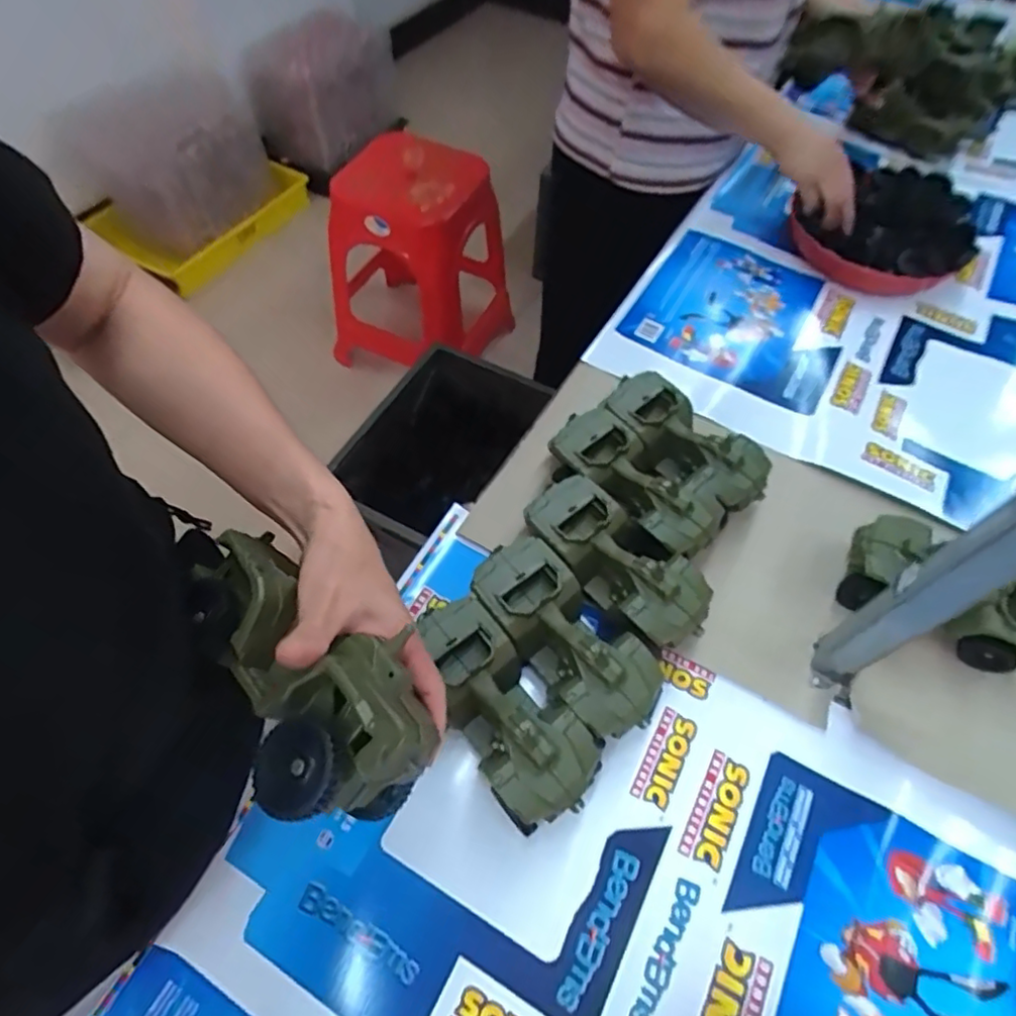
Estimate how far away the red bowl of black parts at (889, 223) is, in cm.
86.5
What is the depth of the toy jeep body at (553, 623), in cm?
52.6
